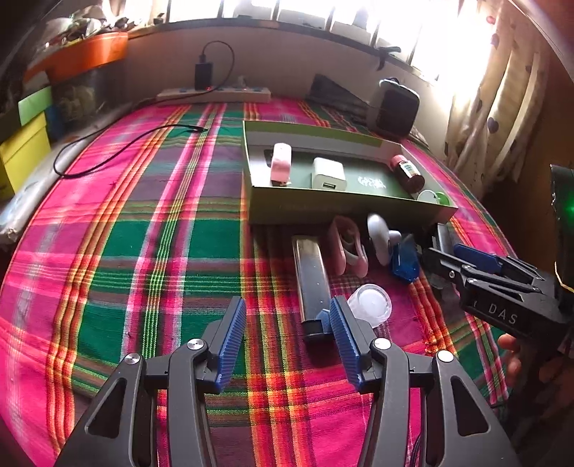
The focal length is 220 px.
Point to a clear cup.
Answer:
(370,300)

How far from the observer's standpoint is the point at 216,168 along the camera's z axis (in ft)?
0.700

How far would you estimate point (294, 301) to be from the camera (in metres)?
0.136

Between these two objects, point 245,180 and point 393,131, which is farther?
point 393,131

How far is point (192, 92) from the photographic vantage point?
35.9 cm

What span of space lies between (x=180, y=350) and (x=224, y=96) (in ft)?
1.579

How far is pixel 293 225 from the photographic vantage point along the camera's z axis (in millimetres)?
177

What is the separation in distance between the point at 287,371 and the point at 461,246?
0.645ft

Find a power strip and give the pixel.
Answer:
(215, 95)

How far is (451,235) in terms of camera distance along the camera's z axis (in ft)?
0.734

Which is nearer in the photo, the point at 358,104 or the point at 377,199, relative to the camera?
the point at 377,199

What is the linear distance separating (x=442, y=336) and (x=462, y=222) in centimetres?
21.3

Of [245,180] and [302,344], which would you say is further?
[245,180]

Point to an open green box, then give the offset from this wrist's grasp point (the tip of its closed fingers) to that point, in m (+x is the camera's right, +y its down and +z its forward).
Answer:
[341, 212], offset (0.044, -0.060, 0.042)

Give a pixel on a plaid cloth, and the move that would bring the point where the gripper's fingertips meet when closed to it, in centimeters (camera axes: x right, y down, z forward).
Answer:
(144, 252), offset (-10.3, -2.9, 0.6)

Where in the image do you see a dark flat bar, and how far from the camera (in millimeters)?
(311, 277), 140 millimeters

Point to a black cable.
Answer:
(112,156)

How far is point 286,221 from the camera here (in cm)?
17.0

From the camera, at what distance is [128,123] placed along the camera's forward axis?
0.280 metres

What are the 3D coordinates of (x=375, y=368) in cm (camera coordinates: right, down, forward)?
(3.2, 4.5, 6.7)

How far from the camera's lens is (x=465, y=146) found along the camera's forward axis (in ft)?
1.484

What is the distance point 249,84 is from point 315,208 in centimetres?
49.5

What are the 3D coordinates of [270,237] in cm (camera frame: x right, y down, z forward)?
(-1.2, -0.5, 16.6)
